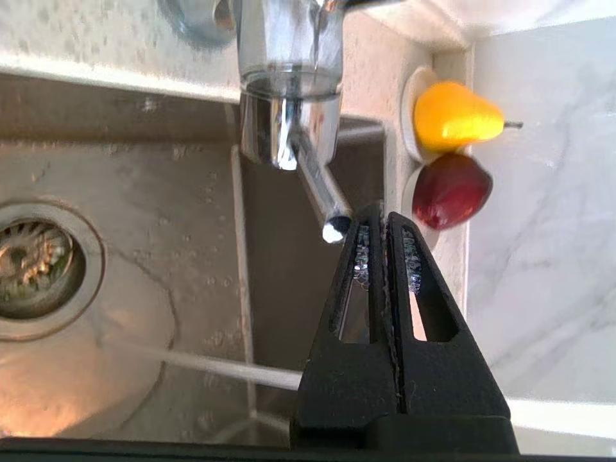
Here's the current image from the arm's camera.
Let me know the depth of the spot at pixel [108, 351]. (Unit: mm) No need to be exact. Answer in a sentence. -> The z-distance from the camera to the spot at pixel [108, 351] is 402 mm.
Depth of the spot at pixel [24, 19] from the viewer in mm? No need to be exact. Answer in a sentence. -> The spot at pixel [24, 19] sits 145 mm from the camera.
So how far away from us is the spot at pixel [221, 49] in this picture in mm? No need to be exact. Answer in a sentence. -> The camera depth at the spot at pixel [221, 49] is 214 mm.
From where the camera stands, is the spot at pixel [9, 37] or the spot at pixel [117, 260] closer? Answer in a sentence. -> Checking the spot at pixel [9, 37] against the spot at pixel [117, 260], the one with less depth is the spot at pixel [9, 37].
Estimate the real-world distance between the spot at pixel [31, 421] and the spot at pixel [108, 351]. (Unit: mm) No need to be exact. Answer in a sentence. -> The direct distance between the spot at pixel [31, 421] and the spot at pixel [108, 351] works out to 75 mm.
